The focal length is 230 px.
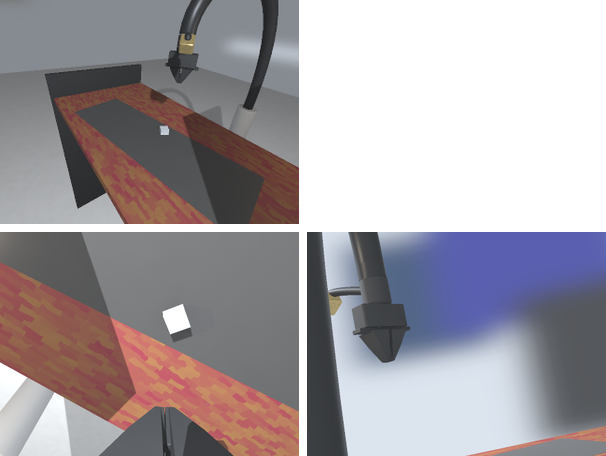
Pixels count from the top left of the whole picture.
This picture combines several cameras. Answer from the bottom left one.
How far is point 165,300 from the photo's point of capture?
324mm

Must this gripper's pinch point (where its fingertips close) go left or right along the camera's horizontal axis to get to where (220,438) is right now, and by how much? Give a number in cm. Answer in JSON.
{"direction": "right", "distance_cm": 13.0}

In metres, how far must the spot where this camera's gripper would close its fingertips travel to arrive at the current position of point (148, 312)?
0.204

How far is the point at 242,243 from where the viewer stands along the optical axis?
0.287 m

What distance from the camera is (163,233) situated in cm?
28.3

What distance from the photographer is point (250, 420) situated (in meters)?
0.431

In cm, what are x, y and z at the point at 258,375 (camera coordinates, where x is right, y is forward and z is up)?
(17.9, 38.2, -5.2)

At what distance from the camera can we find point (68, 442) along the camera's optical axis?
1861 millimetres

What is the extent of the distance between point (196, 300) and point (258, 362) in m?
0.148

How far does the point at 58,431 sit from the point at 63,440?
11.5cm

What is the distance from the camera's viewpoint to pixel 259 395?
0.403 m

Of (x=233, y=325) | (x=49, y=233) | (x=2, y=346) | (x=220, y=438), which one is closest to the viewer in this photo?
(x=49, y=233)

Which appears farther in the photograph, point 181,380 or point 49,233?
point 181,380

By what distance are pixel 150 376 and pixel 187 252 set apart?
199mm

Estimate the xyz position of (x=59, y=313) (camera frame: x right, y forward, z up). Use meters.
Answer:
(-0.131, 0.336, 0.044)

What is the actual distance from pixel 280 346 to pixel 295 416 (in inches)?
6.30

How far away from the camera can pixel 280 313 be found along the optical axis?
0.330 metres

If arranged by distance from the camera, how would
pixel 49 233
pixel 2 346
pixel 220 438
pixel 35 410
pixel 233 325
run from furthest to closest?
pixel 35 410, pixel 220 438, pixel 2 346, pixel 233 325, pixel 49 233

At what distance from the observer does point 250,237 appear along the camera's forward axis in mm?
283

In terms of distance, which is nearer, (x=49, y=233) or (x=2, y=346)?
(x=49, y=233)

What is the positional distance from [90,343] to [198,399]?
210mm

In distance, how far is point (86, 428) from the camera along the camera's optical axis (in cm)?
178.3

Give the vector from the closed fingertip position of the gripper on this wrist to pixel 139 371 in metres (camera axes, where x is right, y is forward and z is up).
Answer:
(-0.026, 0.232, 0.001)

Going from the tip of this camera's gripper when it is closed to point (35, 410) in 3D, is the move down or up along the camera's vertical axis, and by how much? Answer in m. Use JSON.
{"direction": "down", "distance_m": 0.123}

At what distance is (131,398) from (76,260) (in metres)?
0.240

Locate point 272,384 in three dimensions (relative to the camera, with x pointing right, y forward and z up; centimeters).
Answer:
(20.7, 39.0, -6.7)

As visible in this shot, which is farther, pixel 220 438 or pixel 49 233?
pixel 220 438
